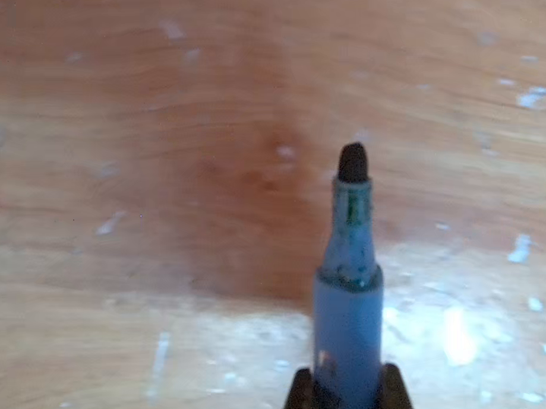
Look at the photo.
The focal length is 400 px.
> Compare the depth of the spot at (477, 358) and the spot at (360, 186). Which is farther? Format: JSON
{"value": "spot at (477, 358)"}
> So how much further back is the spot at (254, 346) than the spot at (513, 128), then in centimetres? Format: JSON
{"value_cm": 2.4}
> Range to the spot at (285, 299) in centimetres? Format: JSON
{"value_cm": 12.6}
> How far away from the viewer does the spot at (368, 2) sit in centimetres? Format: JSON
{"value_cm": 10.1}
> Give the 3D distance separating the spot at (513, 128) and the spot at (254, 346). [centimetres] Format: JSON
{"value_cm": 10.0}
> Using depth, how far is the spot at (368, 2) from the spot at (485, 279) in centimetres? Format: JSON
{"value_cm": 8.6}
> Give me the depth of the spot at (485, 279). [centimetres] Format: JSON
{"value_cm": 12.0}
